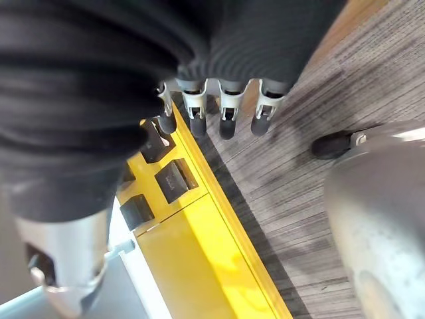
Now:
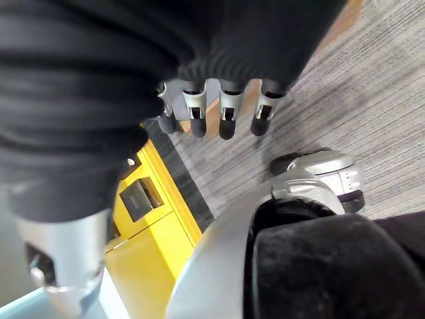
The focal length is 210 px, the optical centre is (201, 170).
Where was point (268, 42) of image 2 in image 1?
on the gripper
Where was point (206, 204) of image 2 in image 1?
[238, 189]
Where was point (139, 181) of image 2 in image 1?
[174, 161]
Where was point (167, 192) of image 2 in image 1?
[202, 174]
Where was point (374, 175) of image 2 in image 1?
out of view
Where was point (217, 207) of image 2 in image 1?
[250, 192]
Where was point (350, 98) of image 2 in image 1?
[412, 65]
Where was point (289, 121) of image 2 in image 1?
[337, 94]
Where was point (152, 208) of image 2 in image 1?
[187, 189]
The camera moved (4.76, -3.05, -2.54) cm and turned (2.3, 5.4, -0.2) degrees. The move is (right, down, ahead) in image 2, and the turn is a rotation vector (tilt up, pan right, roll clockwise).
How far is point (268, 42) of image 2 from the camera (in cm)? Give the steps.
Same point in image 1: it moves with the camera, so can't triangulate
Depth by eye ≈ 6.8 cm
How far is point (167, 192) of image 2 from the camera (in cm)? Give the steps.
Same point in image 1: (202, 174)
Lens distortion: small
With the camera's turn undone = (202, 174) rotated by (-2.3, -5.4, 0.2) degrees = (182, 182)
Shift in x = 182 − 167 = 15 px
Pixels from centre = 182 − 201 = -19 px
Depth = (focal length × move right − pixels from centre × move ahead) ÷ shift = (210 × 4.76 − (-19) × (-2.54)) ÷ 15 = (999.6 − 48.26) ÷ 15 = 951.34 ÷ 15 = 63.4 cm
